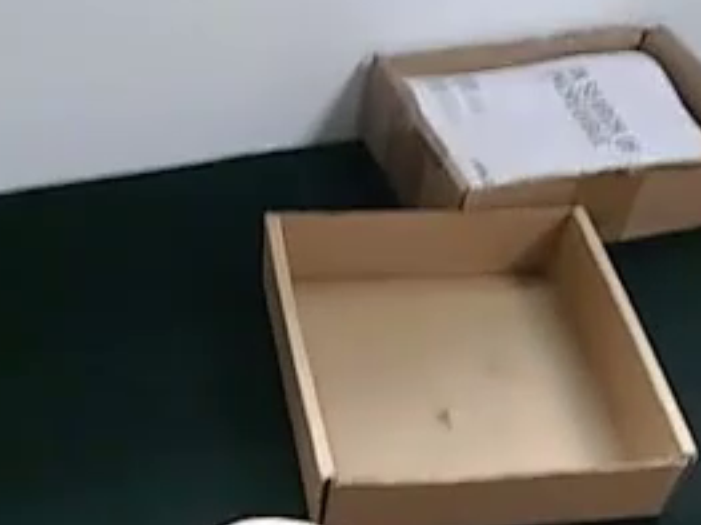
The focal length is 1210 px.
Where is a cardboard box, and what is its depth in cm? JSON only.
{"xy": [475, 382], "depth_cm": 54.9}
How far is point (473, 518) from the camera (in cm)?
49.0
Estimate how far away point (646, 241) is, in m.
0.65
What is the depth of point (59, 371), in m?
0.51
